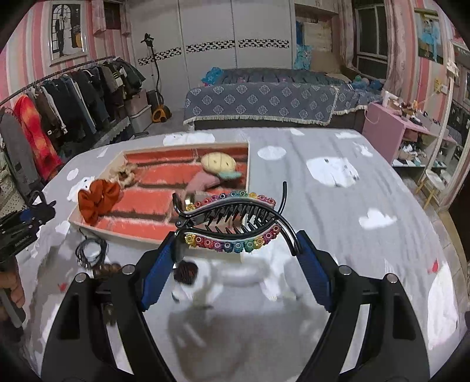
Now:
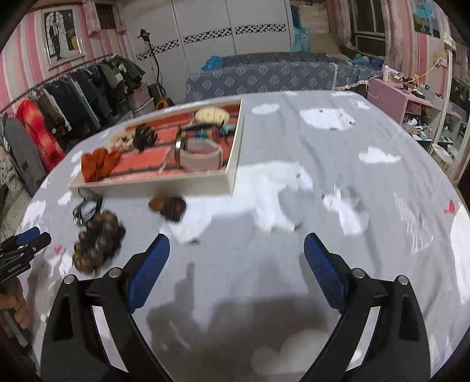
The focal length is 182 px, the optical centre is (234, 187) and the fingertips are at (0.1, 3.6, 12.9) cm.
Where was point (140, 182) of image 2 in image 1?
[149, 242]
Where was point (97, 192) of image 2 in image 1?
[99, 235]
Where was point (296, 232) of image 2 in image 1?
[298, 301]
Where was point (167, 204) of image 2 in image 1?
[179, 270]
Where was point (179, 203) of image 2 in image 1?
[191, 268]
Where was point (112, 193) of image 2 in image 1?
[117, 241]
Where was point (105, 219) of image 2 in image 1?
[113, 269]
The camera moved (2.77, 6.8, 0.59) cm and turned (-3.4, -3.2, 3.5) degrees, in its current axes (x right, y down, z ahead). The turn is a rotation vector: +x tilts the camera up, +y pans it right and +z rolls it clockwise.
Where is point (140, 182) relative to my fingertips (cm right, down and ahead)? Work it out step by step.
In image 1: (149, 242)
Lens distortion: too large to triangulate
Estimated depth ≈ 20.7 cm
Right of the camera ≈ -11.9 cm
Down from the camera ≈ -0.6 cm
From the fingertips = (right, down, depth) - fingertips = (-11.9, -0.6, 20.7) - (0.1, 3.6, 12.9) = (-12.0, -4.2, 7.8) cm
If I closed now, would that point be between the fingertips? no
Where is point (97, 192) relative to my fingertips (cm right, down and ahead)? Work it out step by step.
In image 1: (99, 235)
Lens distortion: too large to triangulate
Estimated depth ≈ 23.7 cm
Right of the camera ≈ -22.8 cm
Down from the camera ≈ 0.9 cm
From the fingertips = (right, down, depth) - fingertips = (-22.8, 0.9, 23.7) - (0.1, 3.6, 12.9) = (-22.9, -2.7, 10.8) cm
If I closed now, would that point be between the fingertips? no
